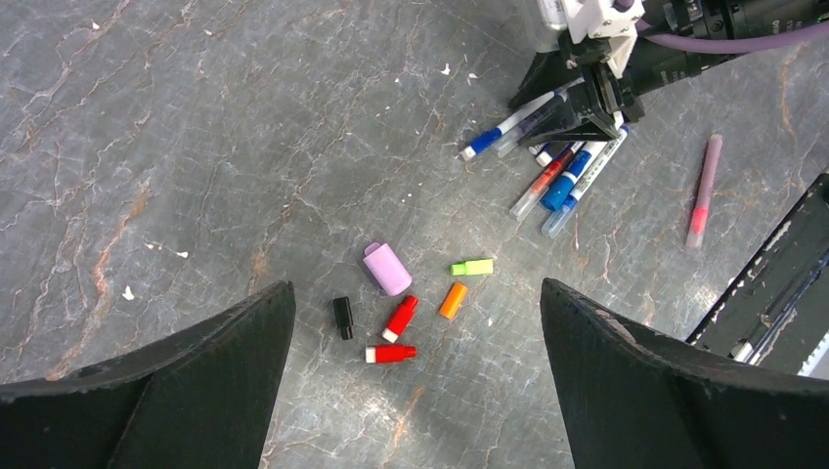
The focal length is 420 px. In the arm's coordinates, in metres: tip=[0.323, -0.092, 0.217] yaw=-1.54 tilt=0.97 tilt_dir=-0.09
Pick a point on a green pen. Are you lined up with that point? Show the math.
Green pen: pixel (473, 268)
Where the gripper would land, going straight down: (377, 278)
Offset right in the image ≈ 0.082 m
Offset up in the image ≈ 0.007 m
Image right, in the arm's axes = (cos(yaw), sin(yaw)) = (cos(-1.54), sin(-1.54)) = (0.031, -1.000)
Image up, in the arm's axes = (-sin(yaw), cos(yaw)) = (1.000, 0.031)
Move = offset right × image right + offset up × image up = 0.082 × (0.031, -1.000) + 0.007 × (1.000, 0.031) = (0.010, -0.082) m
Goal = tip + move = (0.323, -0.092) + (0.010, -0.082) = (0.333, -0.174) m
Distance to move = √(0.010² + (-0.082)²) = 0.083 m
Lined up (within 0.02 m)? 0.083 ≥ 0.02, so no
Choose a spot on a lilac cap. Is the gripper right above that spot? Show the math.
Lilac cap: pixel (381, 261)
Where the gripper would land, going straight down: (377, 278)
Offset right in the image ≈ 0.003 m
Offset up in the image ≈ 0.014 m
Image right, in the arm's axes = (cos(yaw), sin(yaw)) = (cos(-1.54), sin(-1.54)) = (0.031, -1.000)
Image up, in the arm's axes = (-sin(yaw), cos(yaw)) = (1.000, 0.031)
Move = offset right × image right + offset up × image up = 0.003 × (0.031, -1.000) + 0.014 × (1.000, 0.031) = (0.014, -0.003) m
Goal = tip + move = (0.323, -0.092) + (0.014, -0.003) = (0.337, -0.095) m
Distance to move = √(0.014² + (-0.003)²) = 0.014 m
Lined up (within 0.02 m)? 0.014 < 0.02, so yes
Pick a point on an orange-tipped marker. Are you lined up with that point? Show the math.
Orange-tipped marker: pixel (458, 290)
Where the gripper would land, going straight down: (377, 278)
Offset right in the image ≈ 0.070 m
Offset up in the image ≈ -0.011 m
Image right, in the arm's axes = (cos(yaw), sin(yaw)) = (cos(-1.54), sin(-1.54)) = (0.031, -1.000)
Image up, in the arm's axes = (-sin(yaw), cos(yaw)) = (1.000, 0.031)
Move = offset right × image right + offset up × image up = 0.070 × (0.031, -1.000) + (-0.011) × (1.000, 0.031) = (-0.009, -0.070) m
Goal = tip + move = (0.323, -0.092) + (-0.009, -0.070) = (0.314, -0.162) m
Distance to move = √((-0.009)² + (-0.070)²) = 0.071 m
Lined up (within 0.02 m)? 0.071 ≥ 0.02, so no
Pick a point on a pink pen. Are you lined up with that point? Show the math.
Pink pen: pixel (715, 142)
Where the gripper would land, going straight down: (377, 278)
Offset right in the image ≈ 0.342 m
Offset up in the image ≈ 0.134 m
Image right, in the arm's axes = (cos(yaw), sin(yaw)) = (cos(-1.54), sin(-1.54)) = (0.031, -1.000)
Image up, in the arm's axes = (-sin(yaw), cos(yaw)) = (1.000, 0.031)
Move = offset right × image right + offset up × image up = 0.342 × (0.031, -1.000) + 0.134 × (1.000, 0.031) = (0.145, -0.338) m
Goal = tip + move = (0.323, -0.092) + (0.145, -0.338) = (0.468, -0.430) m
Distance to move = √(0.145² + (-0.338)²) = 0.368 m
Lined up (within 0.02 m)? 0.368 ≥ 0.02, so no
